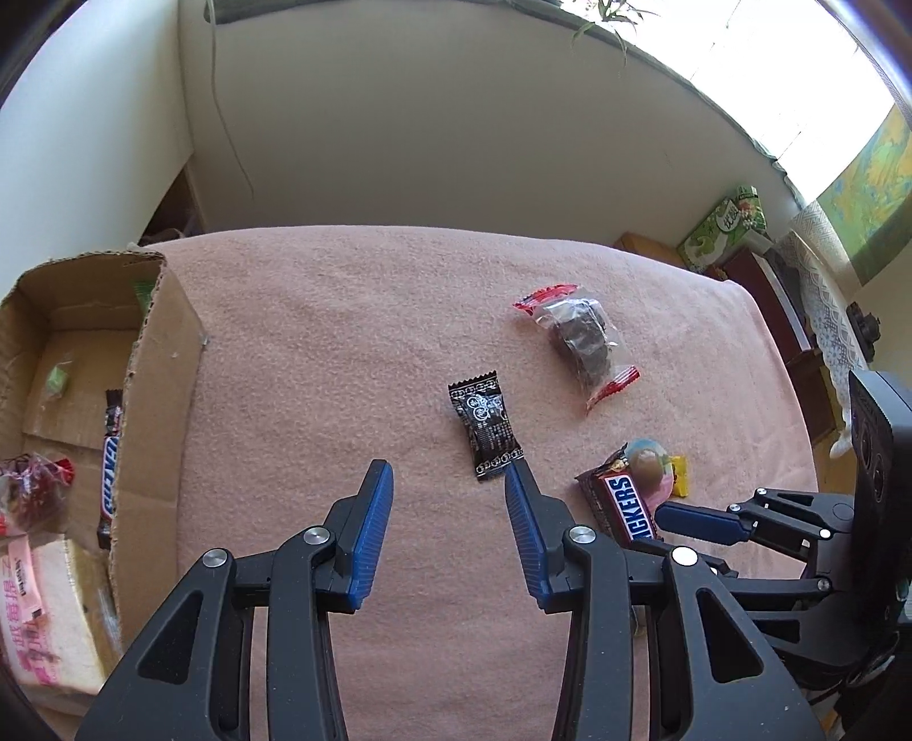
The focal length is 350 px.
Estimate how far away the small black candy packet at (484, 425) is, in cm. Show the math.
Actual size ≈ 2.2 cm
Opposite edges: (467, 431), (507, 418)
Size in the image = √((507 - 467)² + (431 - 418)²) = 42 px
Depth = focal length · actual size / size in the image = 350 · 2.2 / 42 = 18.3 cm
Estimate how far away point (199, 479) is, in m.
0.133
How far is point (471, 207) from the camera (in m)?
0.637
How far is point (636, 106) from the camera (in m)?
0.427
